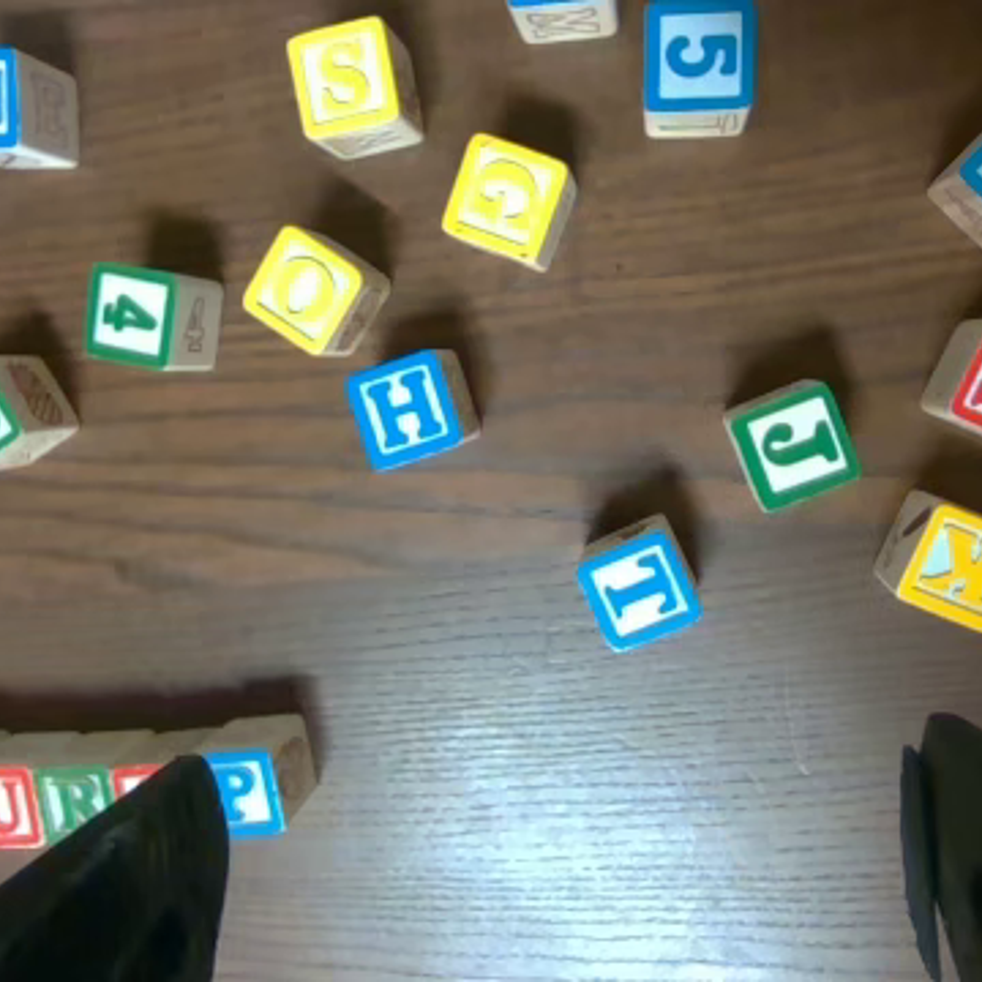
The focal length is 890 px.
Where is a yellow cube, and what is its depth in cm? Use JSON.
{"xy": [511, 203], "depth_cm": 25.7}
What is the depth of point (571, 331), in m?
0.29
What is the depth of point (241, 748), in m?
0.30
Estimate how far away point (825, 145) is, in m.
0.27
